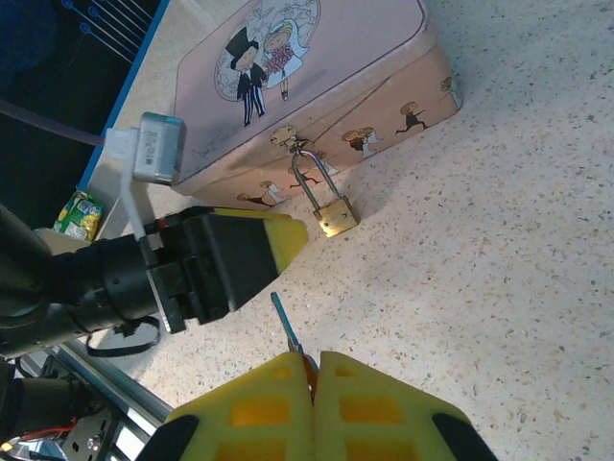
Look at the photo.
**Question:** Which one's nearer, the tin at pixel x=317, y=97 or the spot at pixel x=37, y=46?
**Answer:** the tin at pixel x=317, y=97

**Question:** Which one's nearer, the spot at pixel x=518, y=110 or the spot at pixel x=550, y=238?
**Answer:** the spot at pixel x=550, y=238

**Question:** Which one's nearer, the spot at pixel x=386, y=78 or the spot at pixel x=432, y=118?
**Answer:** the spot at pixel x=386, y=78

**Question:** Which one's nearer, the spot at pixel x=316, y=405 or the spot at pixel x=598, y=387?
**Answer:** the spot at pixel x=316, y=405

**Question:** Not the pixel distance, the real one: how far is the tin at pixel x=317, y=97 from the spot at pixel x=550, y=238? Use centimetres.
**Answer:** 17.3 cm

